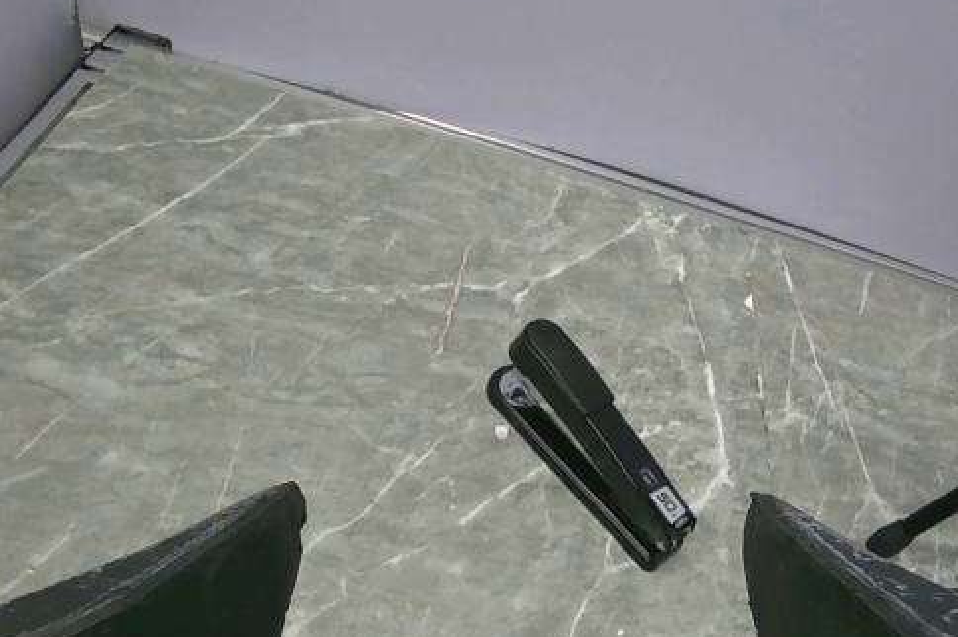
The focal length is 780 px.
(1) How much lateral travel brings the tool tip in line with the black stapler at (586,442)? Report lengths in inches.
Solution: 1 right
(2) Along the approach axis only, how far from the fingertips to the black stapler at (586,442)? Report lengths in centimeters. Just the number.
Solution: 18
